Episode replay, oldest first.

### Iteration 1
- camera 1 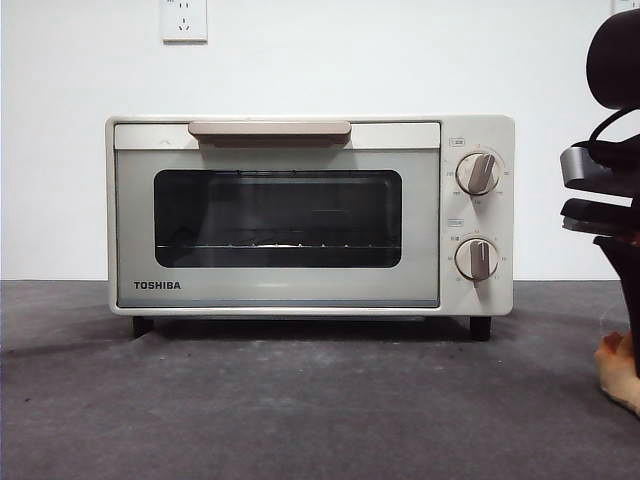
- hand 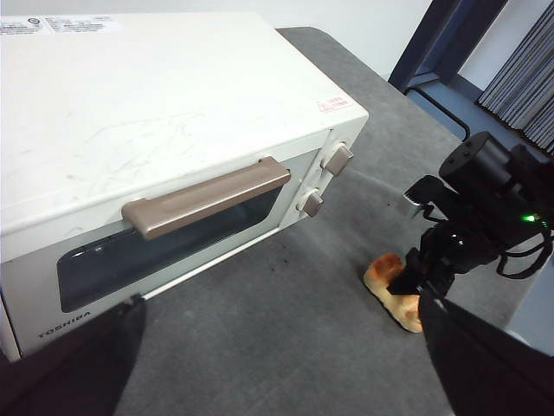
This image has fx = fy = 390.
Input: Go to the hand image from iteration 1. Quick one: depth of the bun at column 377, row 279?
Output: Around 519 mm

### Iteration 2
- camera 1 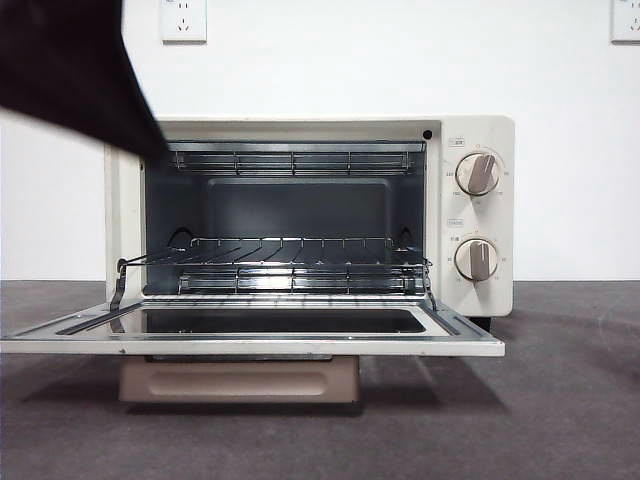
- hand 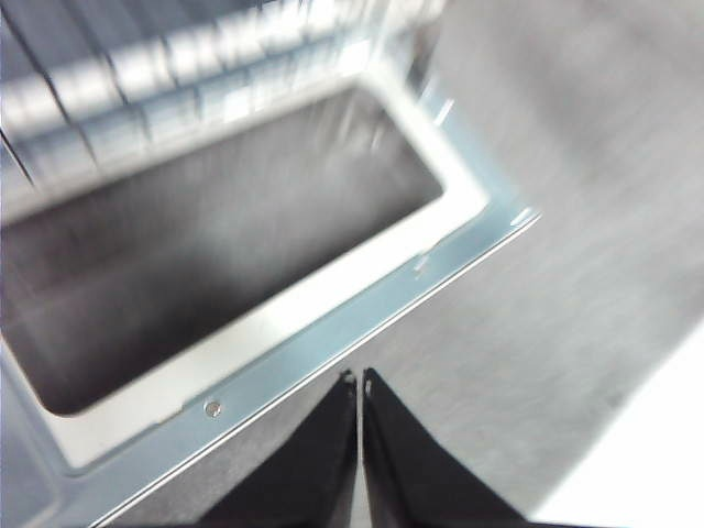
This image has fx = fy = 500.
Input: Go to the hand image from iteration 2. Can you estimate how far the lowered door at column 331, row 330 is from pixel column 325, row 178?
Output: Around 115 mm
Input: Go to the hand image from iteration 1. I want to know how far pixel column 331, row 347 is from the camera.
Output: Around 457 mm
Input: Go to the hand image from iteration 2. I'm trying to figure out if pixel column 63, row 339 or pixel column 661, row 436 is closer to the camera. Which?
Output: Pixel column 63, row 339
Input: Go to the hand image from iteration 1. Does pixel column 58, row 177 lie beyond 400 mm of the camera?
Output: No
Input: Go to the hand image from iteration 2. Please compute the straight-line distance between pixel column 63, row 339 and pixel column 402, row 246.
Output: Around 170 mm
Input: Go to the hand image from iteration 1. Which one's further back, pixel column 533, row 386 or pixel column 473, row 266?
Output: Pixel column 473, row 266
